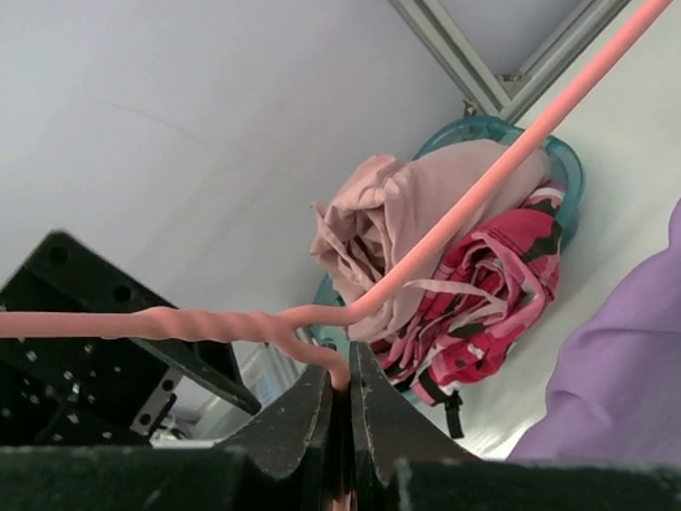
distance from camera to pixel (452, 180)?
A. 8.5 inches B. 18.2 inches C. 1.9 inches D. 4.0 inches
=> B. 18.2 inches
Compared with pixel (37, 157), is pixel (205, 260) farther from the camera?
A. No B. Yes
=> B. Yes
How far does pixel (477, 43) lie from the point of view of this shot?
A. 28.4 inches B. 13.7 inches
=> A. 28.4 inches
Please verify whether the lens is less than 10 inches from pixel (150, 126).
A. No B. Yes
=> A. No
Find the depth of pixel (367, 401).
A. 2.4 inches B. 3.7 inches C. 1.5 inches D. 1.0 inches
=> B. 3.7 inches
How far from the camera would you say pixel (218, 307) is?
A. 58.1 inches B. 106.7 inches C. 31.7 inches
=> C. 31.7 inches
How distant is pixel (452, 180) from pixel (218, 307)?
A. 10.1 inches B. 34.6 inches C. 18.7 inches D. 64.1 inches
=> C. 18.7 inches
